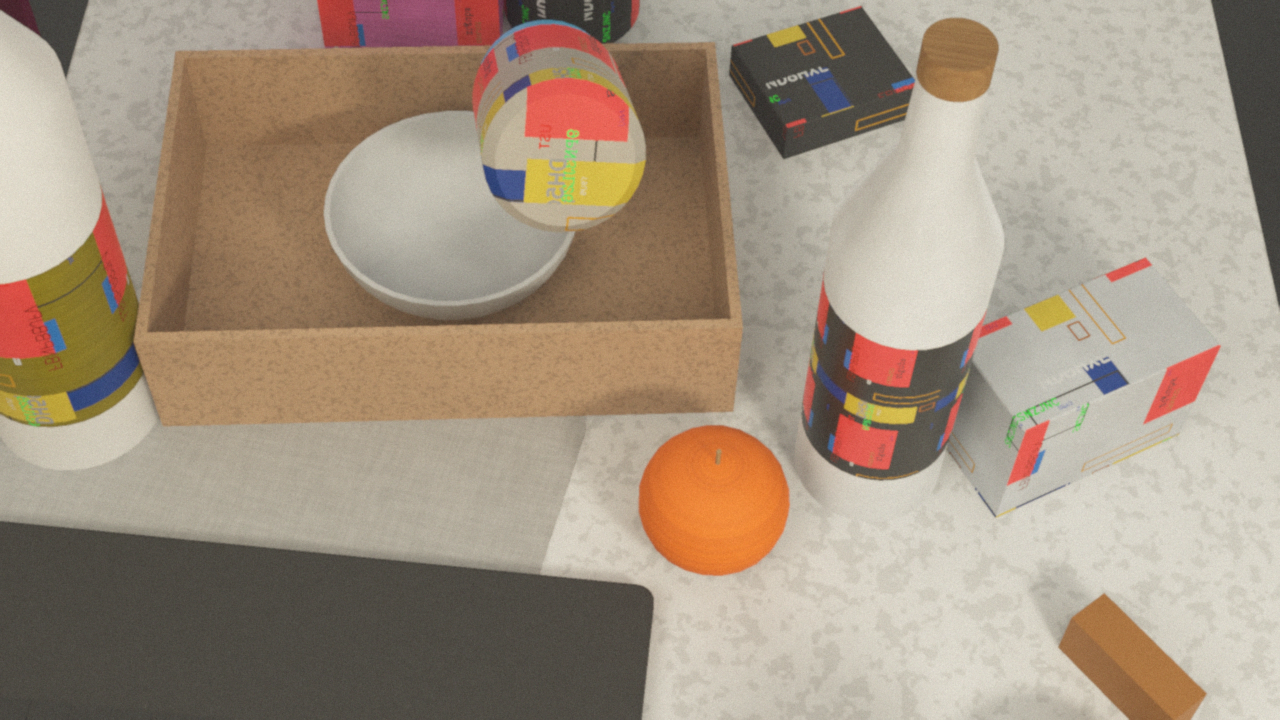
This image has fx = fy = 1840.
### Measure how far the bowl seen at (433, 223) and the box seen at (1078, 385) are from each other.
14.6 inches.

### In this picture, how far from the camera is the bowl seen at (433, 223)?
40.9 inches.

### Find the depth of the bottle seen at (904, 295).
31.1 inches.

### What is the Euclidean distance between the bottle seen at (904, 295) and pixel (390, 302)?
11.8 inches.

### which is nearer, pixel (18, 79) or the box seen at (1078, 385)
Pixel (18, 79).

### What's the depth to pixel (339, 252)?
38.1 inches.

